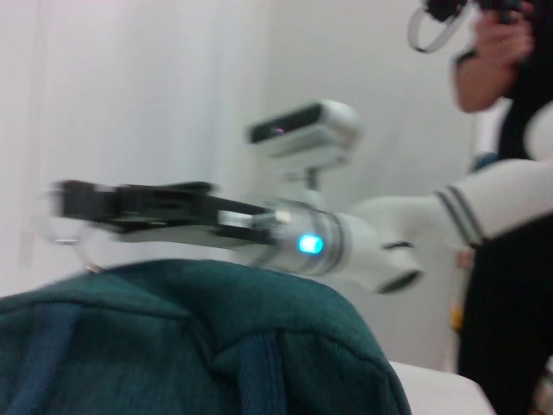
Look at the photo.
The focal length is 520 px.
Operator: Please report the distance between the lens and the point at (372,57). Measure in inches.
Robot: 55.5 in.
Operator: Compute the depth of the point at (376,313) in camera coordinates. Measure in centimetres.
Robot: 138.1 cm.
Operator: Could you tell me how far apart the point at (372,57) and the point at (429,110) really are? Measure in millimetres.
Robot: 206 mm.
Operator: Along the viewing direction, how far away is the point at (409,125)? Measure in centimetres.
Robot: 139.8 cm.
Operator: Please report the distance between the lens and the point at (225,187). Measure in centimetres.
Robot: 125.7 cm.
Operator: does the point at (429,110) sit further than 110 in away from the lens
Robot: Nope.
